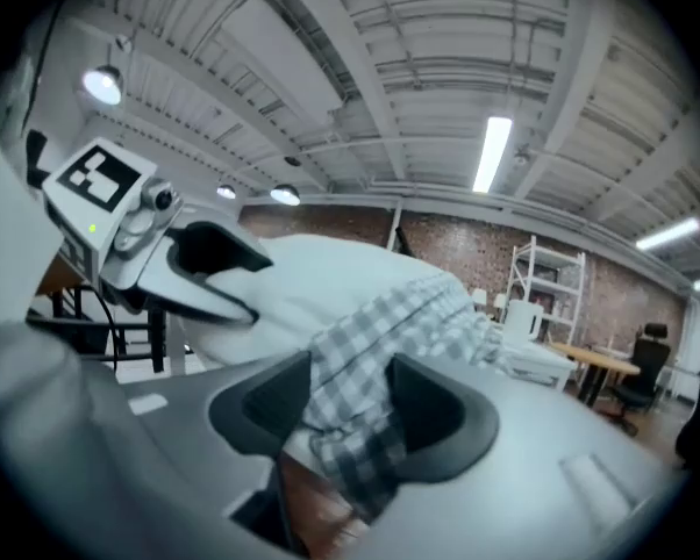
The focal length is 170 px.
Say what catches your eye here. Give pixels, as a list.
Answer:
- checked pillowcase [370, 353]

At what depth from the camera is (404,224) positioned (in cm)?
311.0

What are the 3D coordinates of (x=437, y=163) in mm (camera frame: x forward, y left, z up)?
(2291, -1408, 1845)

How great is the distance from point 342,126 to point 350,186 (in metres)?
1.727

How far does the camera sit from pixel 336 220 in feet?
12.416

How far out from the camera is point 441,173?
2.506m

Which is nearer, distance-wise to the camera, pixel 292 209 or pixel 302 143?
pixel 302 143

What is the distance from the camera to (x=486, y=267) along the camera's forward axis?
96.32 inches

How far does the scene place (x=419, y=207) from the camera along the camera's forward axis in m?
2.965

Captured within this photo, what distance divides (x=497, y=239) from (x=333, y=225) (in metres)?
3.225

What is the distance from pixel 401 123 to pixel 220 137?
12.094 ft

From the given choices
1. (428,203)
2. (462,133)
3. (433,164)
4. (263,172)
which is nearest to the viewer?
(462,133)

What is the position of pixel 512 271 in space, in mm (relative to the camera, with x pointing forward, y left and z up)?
(2214, -2584, 104)

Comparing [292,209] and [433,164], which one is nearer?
[433,164]

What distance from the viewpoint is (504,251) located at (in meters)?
2.324

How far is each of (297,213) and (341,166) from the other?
177.6 centimetres

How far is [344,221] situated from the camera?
369.1cm

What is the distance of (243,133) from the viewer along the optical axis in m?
2.424
